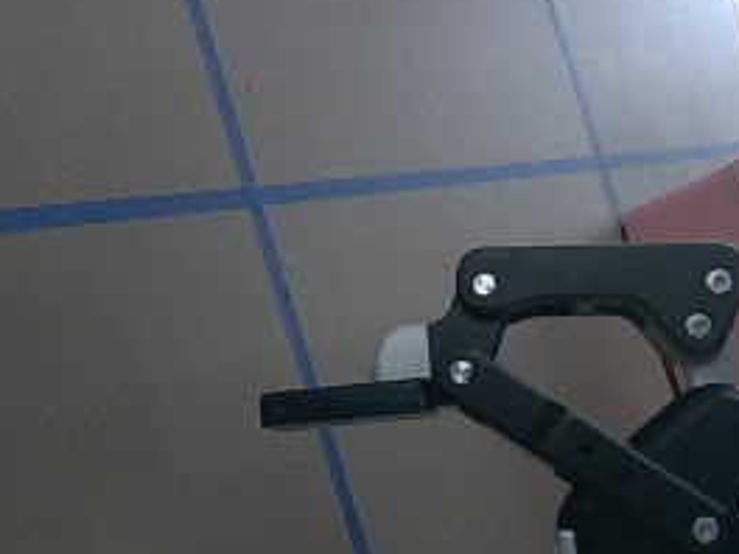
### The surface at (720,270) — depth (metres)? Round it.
0.26 metres

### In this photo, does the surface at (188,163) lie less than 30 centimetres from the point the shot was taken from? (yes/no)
no

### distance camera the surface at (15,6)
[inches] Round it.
22 inches

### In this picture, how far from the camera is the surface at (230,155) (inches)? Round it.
26 inches

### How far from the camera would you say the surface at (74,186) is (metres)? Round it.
0.56 metres

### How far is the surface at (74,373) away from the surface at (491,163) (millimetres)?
394 millimetres

